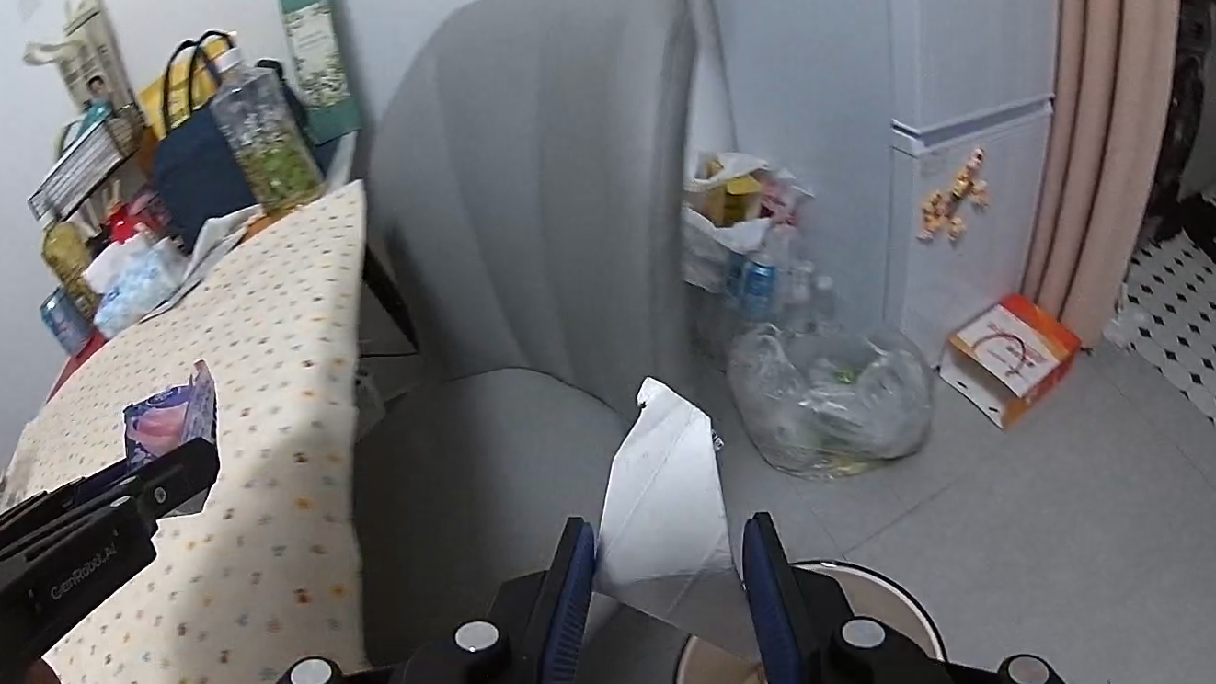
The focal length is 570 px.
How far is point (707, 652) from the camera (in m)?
0.51
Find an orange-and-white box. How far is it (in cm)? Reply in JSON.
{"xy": [1009, 357], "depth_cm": 101.1}
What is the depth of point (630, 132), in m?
0.37
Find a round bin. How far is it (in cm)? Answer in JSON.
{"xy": [702, 672], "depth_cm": 50.5}
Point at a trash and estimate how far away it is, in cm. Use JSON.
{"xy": [830, 403], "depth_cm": 93.1}
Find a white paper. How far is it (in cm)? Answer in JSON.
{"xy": [666, 560], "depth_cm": 11.6}
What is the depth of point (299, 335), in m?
0.36
